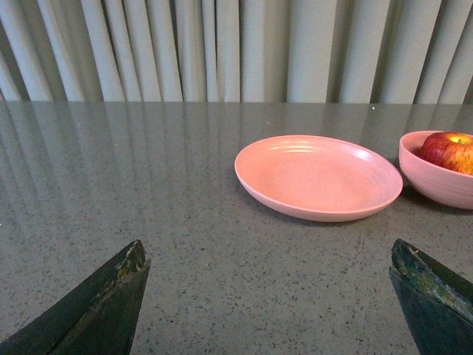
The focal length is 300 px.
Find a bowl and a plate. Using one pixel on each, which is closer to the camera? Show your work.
Bowl: pixel (435, 182), depth ≈ 29.8 cm
Plate: pixel (317, 177), depth ≈ 37.7 cm
Depths: 29.8 < 37.7
Closer: bowl
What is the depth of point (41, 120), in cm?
59.3
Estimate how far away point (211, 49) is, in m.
0.652
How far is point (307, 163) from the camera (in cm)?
40.8
